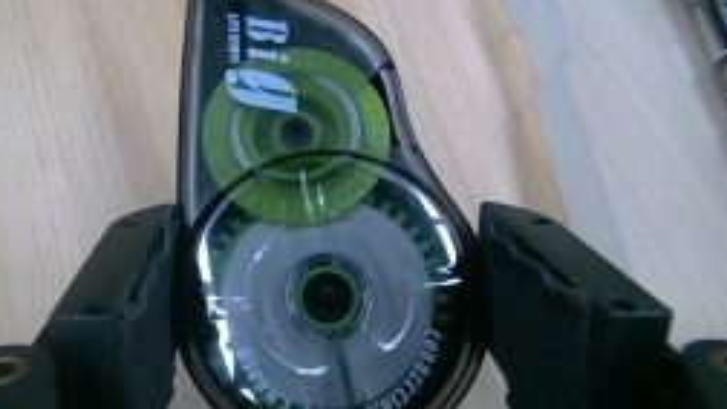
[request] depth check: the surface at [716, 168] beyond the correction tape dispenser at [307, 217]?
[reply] Yes.
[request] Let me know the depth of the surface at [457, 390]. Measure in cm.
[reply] 8.7cm.
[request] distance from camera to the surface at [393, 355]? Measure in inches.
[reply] 3.3in.
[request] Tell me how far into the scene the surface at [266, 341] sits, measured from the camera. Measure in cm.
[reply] 8.3cm.
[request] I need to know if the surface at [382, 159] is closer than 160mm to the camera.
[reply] Yes.
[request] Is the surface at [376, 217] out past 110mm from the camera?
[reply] No.
